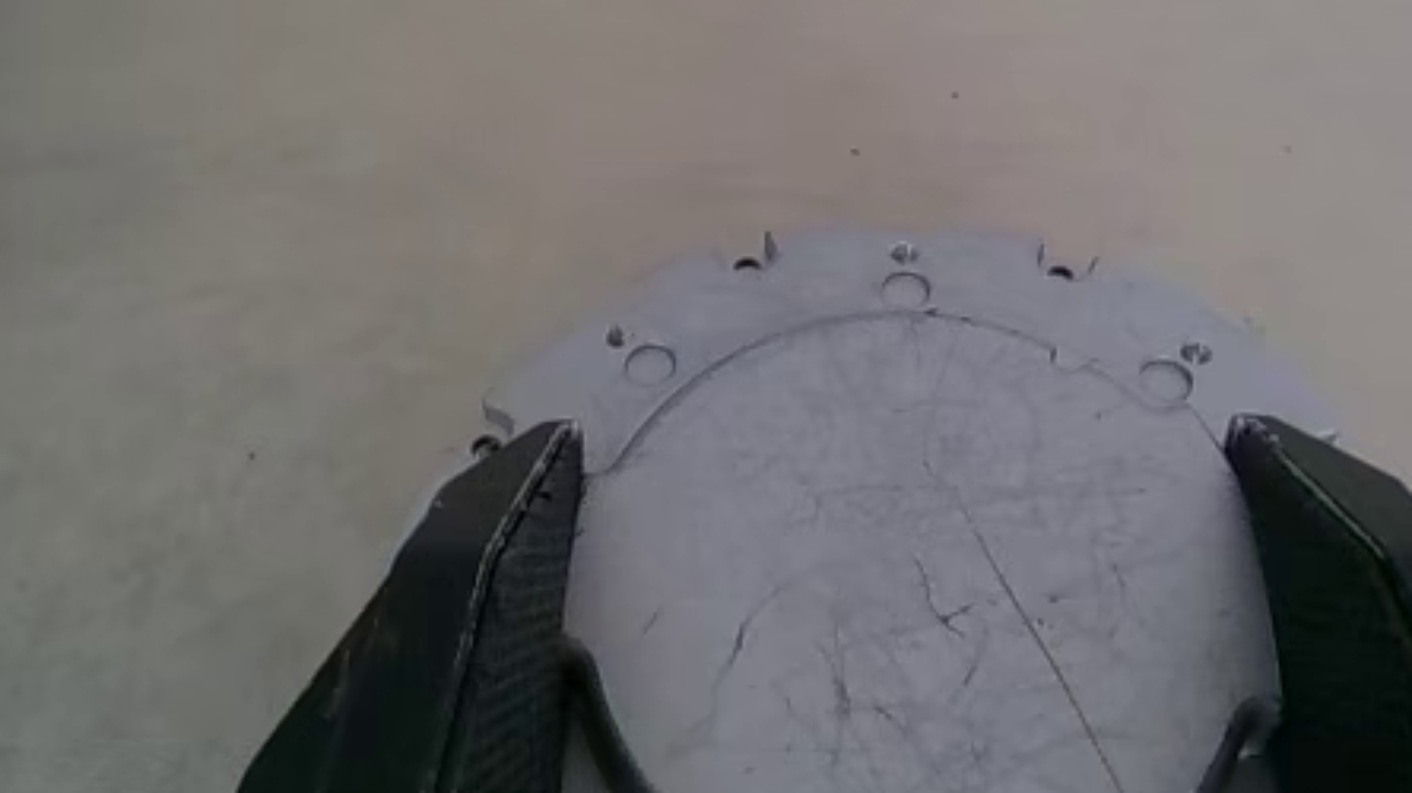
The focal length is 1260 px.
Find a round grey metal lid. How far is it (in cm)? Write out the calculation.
Location: (921, 616)
Edge pixels: (582, 527), (1271, 639)
Size in pixels = sqrt((1271 - 582)**2 + (639 - 527)**2) = 698 px
True size ~ 5.3 cm
Depth = focal length * true size / size in pixels = 1260 * 5.3 / 698 = 9.6 cm
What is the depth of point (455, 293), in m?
0.173
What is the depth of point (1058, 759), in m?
0.085
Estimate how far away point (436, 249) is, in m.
0.179
